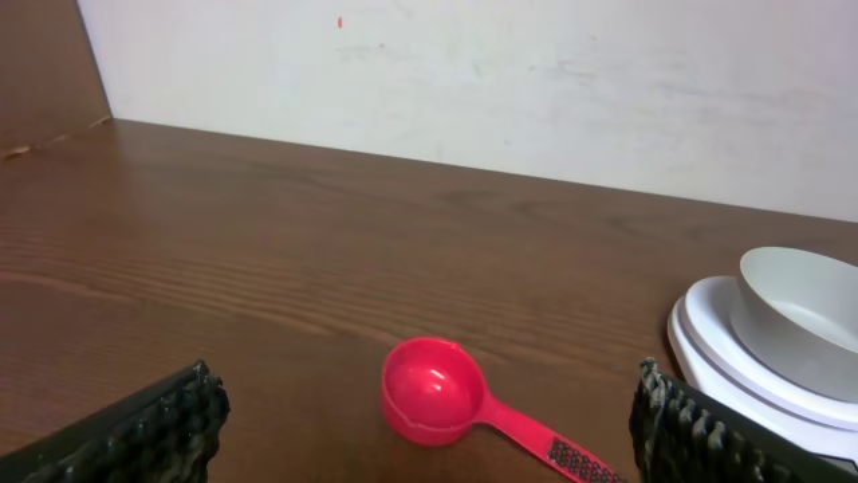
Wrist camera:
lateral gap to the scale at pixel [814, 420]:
24.0 cm to the right
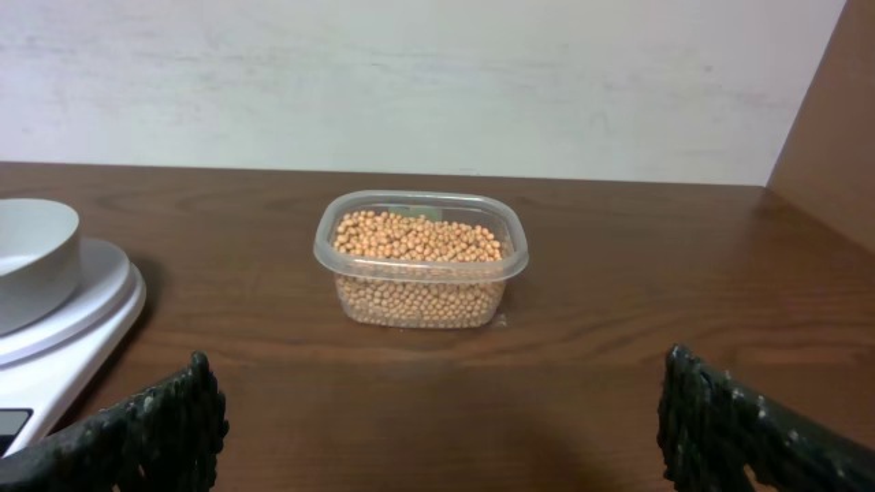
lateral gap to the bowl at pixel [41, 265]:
23.7 cm to the left
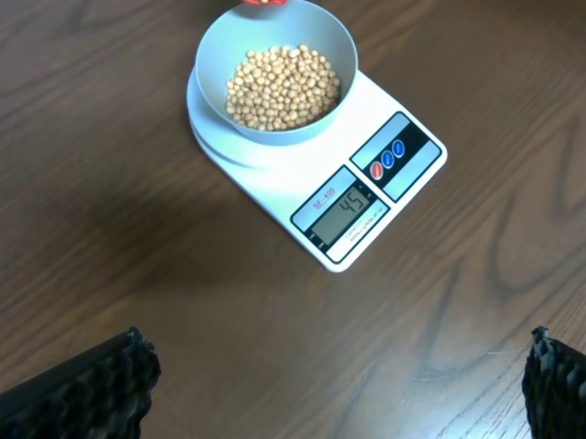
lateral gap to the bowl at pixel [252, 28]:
7.4 cm to the left
